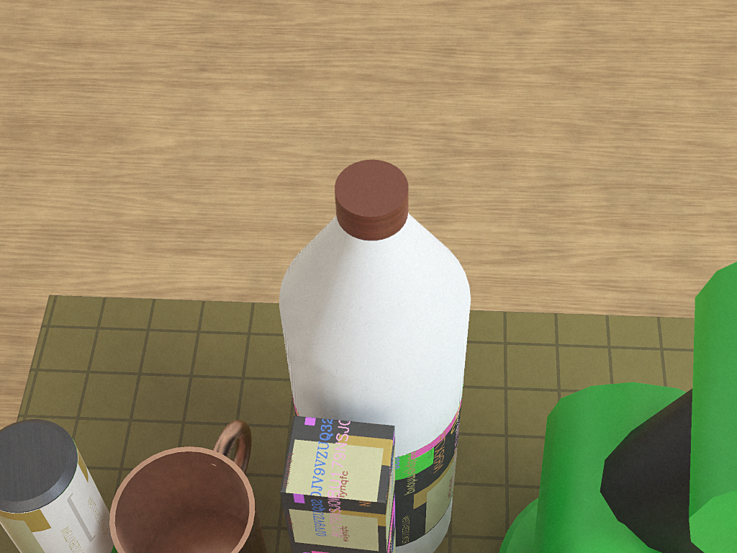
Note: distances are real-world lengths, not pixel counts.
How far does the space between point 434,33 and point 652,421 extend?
153.5 centimetres

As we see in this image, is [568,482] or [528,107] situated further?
[528,107]

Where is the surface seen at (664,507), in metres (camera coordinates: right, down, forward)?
(0.131, 0.102, 0.514)

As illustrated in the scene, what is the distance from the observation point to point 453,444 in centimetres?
61.6

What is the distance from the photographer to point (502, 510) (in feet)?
2.368

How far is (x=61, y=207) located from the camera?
179.5 cm

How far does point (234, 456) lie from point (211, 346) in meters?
0.105

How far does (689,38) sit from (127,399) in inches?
58.21

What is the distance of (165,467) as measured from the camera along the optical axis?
66.7cm

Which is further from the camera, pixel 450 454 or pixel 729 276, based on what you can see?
pixel 450 454

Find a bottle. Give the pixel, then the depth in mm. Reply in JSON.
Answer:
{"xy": [383, 339], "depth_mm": 501}

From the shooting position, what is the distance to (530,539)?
0.674 meters

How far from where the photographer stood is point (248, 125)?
6.182ft

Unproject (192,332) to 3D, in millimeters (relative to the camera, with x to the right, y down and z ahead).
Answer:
(-121, 38, 802)

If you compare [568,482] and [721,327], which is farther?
[568,482]

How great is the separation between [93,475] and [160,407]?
2.40 inches

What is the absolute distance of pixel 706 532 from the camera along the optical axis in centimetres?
46.4

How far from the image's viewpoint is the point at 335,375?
514 mm
